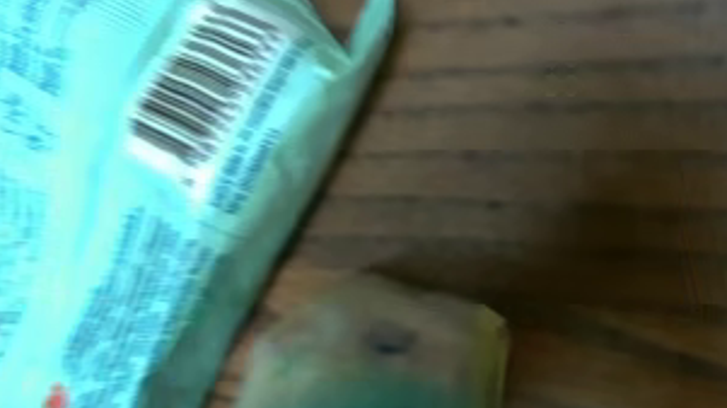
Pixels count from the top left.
Query: What's the camera's distance to the teal packet at pixel (136, 83)? No need to be exact.
Result: The teal packet at pixel (136, 83) has a depth from the camera of 11 centimetres.
